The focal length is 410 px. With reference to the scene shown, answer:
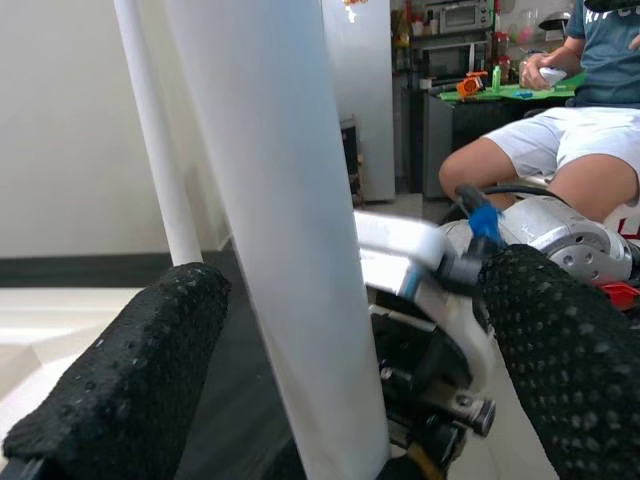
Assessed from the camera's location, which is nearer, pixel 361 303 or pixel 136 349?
pixel 136 349

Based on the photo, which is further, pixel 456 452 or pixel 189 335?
pixel 456 452

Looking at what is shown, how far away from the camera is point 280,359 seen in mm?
108

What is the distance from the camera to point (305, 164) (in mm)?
77

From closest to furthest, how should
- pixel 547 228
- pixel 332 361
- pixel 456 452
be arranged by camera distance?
pixel 332 361
pixel 456 452
pixel 547 228

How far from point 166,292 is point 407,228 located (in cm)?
8.1

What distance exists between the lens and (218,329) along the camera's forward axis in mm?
95

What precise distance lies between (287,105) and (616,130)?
44.18 inches

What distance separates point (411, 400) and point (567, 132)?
3.597 ft

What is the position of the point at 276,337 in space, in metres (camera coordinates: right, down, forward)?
(-0.011, 0.024, 0.101)

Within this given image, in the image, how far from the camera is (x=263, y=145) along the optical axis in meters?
0.07

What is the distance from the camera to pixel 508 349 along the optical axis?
0.08 meters

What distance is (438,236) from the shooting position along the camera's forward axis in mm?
133

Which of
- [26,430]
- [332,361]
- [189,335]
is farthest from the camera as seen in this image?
[332,361]

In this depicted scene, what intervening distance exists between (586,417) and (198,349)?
67mm

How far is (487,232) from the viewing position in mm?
135

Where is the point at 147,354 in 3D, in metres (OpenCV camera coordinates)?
(-0.027, 0.018, 0.062)

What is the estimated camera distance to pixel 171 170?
53.4 cm

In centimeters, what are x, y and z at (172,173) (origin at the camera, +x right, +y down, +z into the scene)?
(-19.8, -8.6, 53.5)

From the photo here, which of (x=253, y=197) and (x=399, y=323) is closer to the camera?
(x=253, y=197)

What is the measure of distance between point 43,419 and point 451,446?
0.470ft

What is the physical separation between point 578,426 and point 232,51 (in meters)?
0.08

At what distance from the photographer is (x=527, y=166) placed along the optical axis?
104.7 cm
